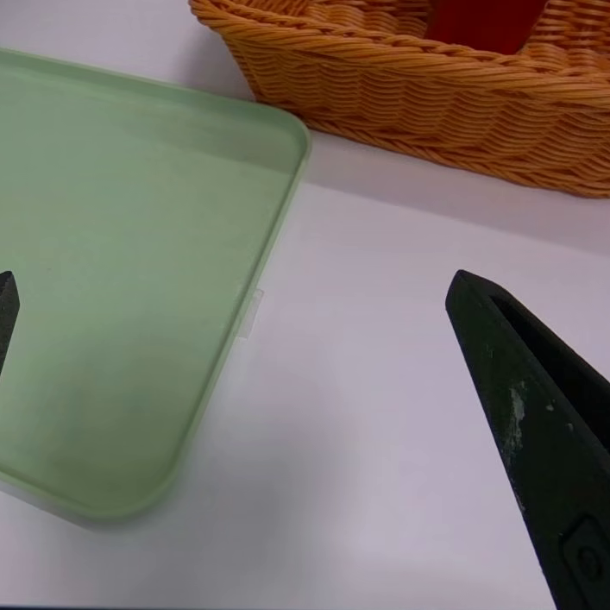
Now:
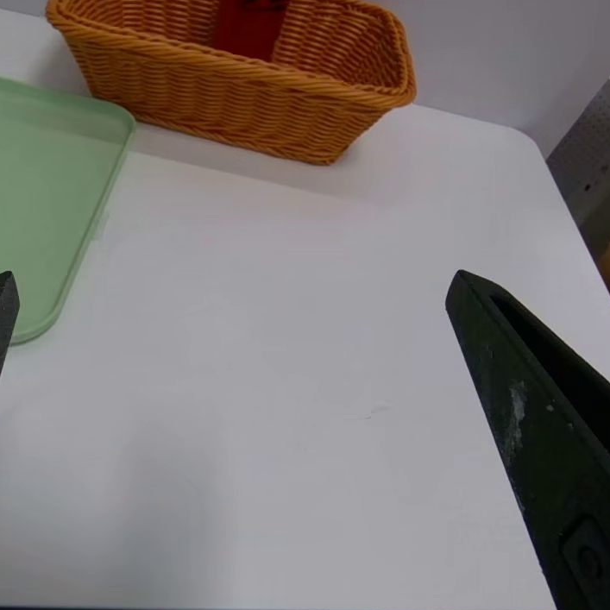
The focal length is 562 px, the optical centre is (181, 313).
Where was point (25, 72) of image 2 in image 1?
[169, 68]
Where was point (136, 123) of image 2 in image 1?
[312, 137]
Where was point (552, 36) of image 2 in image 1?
out of view
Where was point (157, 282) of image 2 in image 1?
[322, 413]
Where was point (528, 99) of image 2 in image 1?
out of view
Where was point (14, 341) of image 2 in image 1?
[118, 506]
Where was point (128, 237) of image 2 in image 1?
[286, 331]
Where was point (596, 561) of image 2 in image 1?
on the gripper
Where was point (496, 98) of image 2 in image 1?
out of view
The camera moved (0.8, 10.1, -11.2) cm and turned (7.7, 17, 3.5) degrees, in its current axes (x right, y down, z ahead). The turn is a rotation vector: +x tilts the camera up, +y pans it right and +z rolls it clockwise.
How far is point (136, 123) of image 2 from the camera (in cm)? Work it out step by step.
In image 1: (312, 137)
Lens distortion: small
With the camera's turn undone = (312, 137) rotated by (-7.7, -17, -3.5) degrees = (133, 218)
Shift in y = 218 - 123 = 95 px
Pixels from centre = 218 - 313 = -95 px
Depth = (focal length * move down - pixels from centre * move ahead) / shift = (562 * 10.1 - (-95) * (-11.2)) / 95 = (5676.2 - 1064) / 95 = 4612.2 / 95 = 48.5 cm
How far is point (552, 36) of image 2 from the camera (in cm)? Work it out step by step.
In image 1: out of view, so can't triangulate
Depth: about 53.6 cm
